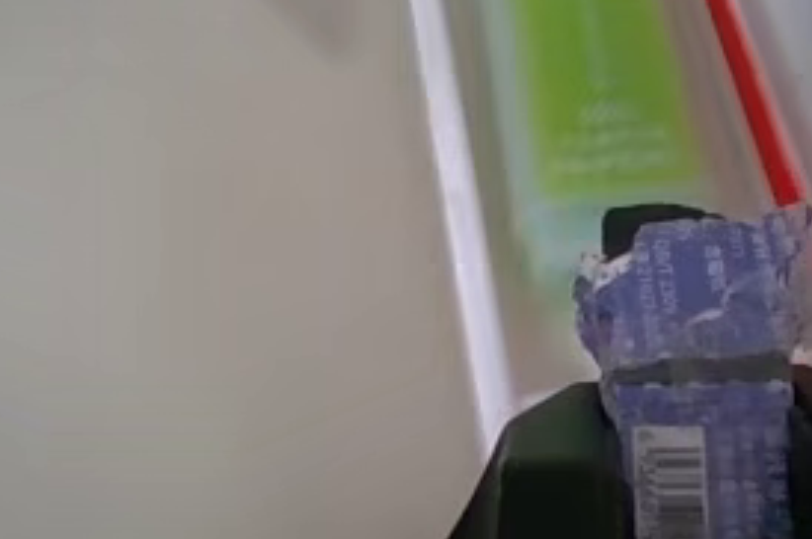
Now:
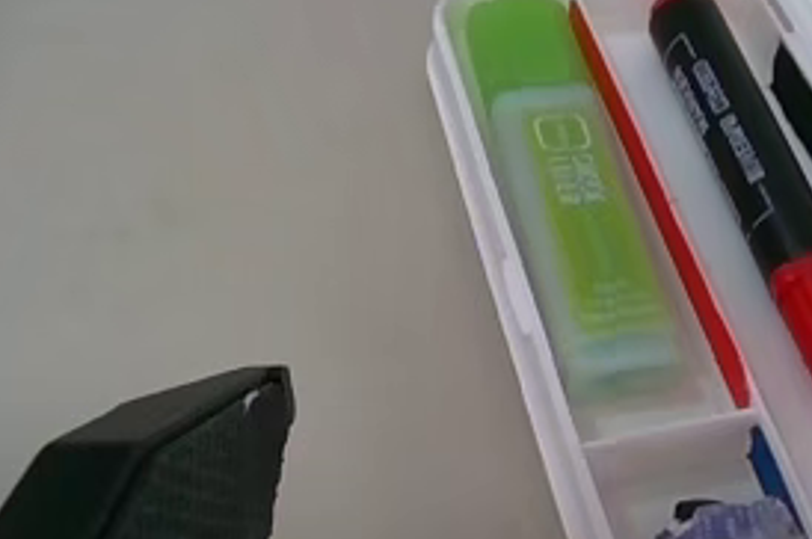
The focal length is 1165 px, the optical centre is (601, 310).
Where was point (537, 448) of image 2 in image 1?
[476, 391]
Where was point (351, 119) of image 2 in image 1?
out of view
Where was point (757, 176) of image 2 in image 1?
out of view
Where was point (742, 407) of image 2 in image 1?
out of view
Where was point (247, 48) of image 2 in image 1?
out of view
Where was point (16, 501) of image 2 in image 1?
on the gripper
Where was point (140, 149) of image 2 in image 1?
out of view
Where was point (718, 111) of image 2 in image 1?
out of view
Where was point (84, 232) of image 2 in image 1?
out of view
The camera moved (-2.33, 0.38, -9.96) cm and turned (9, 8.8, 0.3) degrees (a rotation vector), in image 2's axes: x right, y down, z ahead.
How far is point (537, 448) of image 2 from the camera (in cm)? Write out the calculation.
In image 1: (476, 391)
Lens distortion: small
Corrected for the turn = (476, 391) rotated by (-9, -8.8, -0.3) degrees = (286, 585)
Parallax in x = 286 - 537 = -251 px
Pixels from centre = 286 - 601 = -315 px
Depth = (focal length * move right - pixels from centre * move ahead) / parallax = (1165 * (-2.33) - (-315) * (-9.96)) / (-251) = (-2714.45 - 3137.4) / (-251) = -5851.85 / (-251) = 23.3 cm
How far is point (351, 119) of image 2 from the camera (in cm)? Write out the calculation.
In image 1: out of view, so can't triangulate
Estimated depth ~ 28.7 cm
